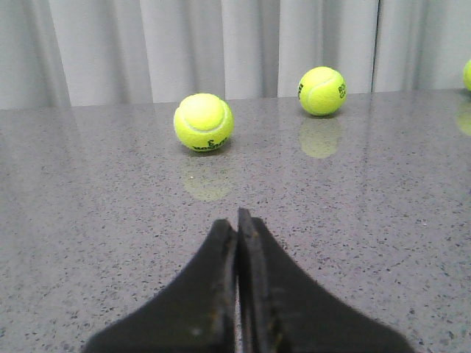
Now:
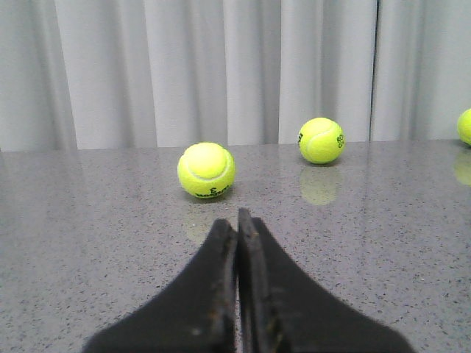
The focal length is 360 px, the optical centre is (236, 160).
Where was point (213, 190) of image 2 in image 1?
[210, 142]
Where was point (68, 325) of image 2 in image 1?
[66, 274]
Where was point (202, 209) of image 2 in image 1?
[200, 161]
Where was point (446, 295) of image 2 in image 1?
[448, 239]
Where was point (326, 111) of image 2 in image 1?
[327, 60]
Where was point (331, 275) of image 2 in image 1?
[331, 222]
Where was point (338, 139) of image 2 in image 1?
[340, 89]
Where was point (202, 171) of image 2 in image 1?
[199, 123]
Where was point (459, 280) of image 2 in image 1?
[462, 224]
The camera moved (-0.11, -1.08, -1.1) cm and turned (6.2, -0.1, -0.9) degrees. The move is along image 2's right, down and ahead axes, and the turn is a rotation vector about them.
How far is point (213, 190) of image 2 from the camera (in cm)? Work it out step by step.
Match in image 1: (210, 142)
Lens distortion: small
With the camera's turn undone = (210, 142) rotated by (-6.2, 0.1, 0.9) degrees = (211, 181)
Disparity in y = 181 − 190 = -9 px, too small to triangulate
Depth ≈ 40.9 cm
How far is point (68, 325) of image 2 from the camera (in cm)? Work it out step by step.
Match in image 1: (66, 274)
Lens distortion: small
With the camera's turn undone = (66, 274) rotated by (-6.2, 0.1, 0.9) degrees = (58, 316)
Disparity in x = 58 − 68 = -10 px
Pixels from centre = 58 − 236 = -178 px
Depth = (focal length × move right − pixels from centre × move ahead) ÷ disparity = (360 × (-0.11) − (-178) × (-1.1)) ÷ (-10) = (-39.6 − 195.8) ÷ (-10) = -235.4 ÷ (-10) = 23.5 cm
